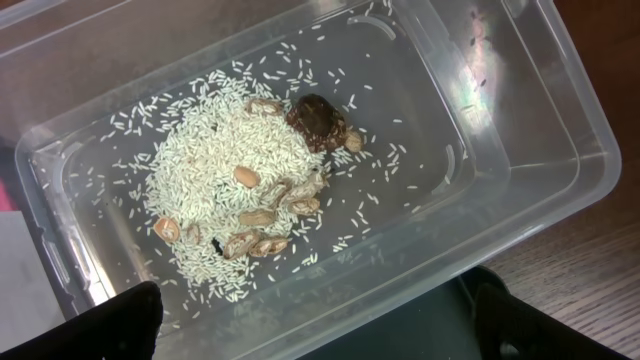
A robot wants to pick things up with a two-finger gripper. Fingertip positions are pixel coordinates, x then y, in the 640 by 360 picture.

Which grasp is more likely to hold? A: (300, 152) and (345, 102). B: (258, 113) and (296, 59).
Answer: A

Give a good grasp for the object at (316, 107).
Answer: [[295, 158], [344, 90]]

